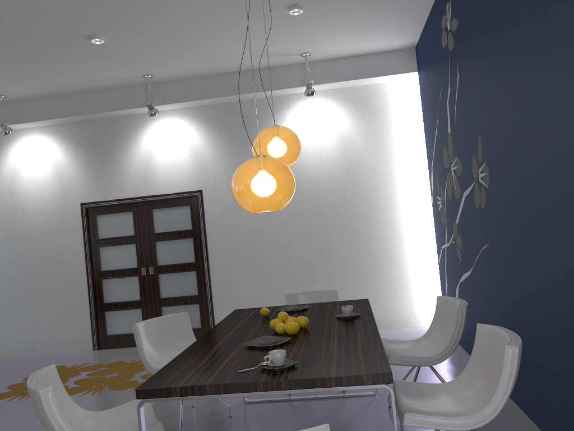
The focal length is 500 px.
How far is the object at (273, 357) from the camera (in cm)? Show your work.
Opposite edges: (264, 357), (285, 357)
Actual span ≈ 9.8 cm
Apparent span = 285 − 264 = 21 px
Distance from the camera = focal length × actual span / apparent span = 500 × 9.8 / 21 = 233.3 cm
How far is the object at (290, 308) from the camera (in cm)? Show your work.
Opposite edges: (276, 309), (309, 307)
Actual span ≈ 26.0 cm
Apparent span = √((309 − 276)² + (309 − 307)²) = 33 px
Distance from the camera = focal length × actual span / apparent span = 500 × 26.0 / 33 = 393.9 cm
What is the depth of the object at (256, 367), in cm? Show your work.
Opposite edges: (238, 373), (268, 362)
Actual span ≈ 14.9 cm
Apparent span = √((268 − 238)² + (373 − 362)²) = 32 px
Distance from the camera = focal length × actual span / apparent span = 500 × 14.9 / 32 = 232.8 cm
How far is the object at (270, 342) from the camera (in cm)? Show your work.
Opposite edges: (247, 341), (286, 341)
Actual span ≈ 22.8 cm
Apparent span = 286 − 247 = 39 px
Distance from the camera = focal length × actual span / apparent span = 500 × 22.8 / 39 = 292.3 cm
